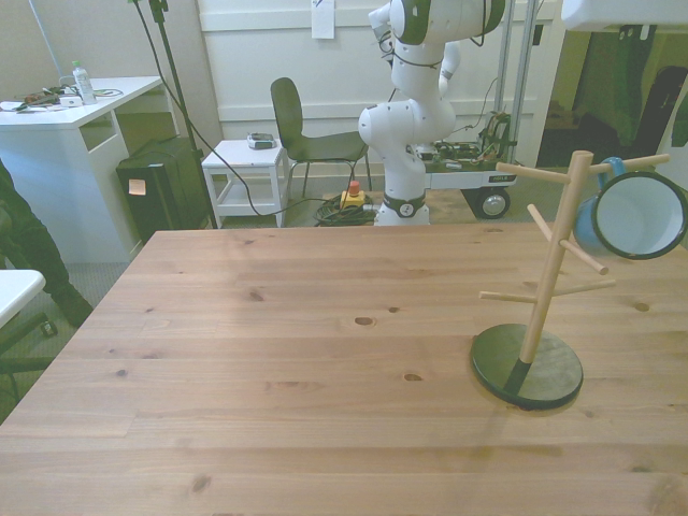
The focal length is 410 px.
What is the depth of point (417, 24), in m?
0.74
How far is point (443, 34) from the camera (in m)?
0.77
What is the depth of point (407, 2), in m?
0.72
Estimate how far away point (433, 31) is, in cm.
75.9
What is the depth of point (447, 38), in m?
0.78
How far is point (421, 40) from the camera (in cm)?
77.8
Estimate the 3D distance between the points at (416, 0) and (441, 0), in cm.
4.5
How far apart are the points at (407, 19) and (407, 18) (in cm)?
0.2
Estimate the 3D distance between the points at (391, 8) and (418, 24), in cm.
6.4
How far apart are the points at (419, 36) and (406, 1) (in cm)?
6.2
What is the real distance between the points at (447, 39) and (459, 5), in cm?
6.3
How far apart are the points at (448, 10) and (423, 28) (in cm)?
5.2
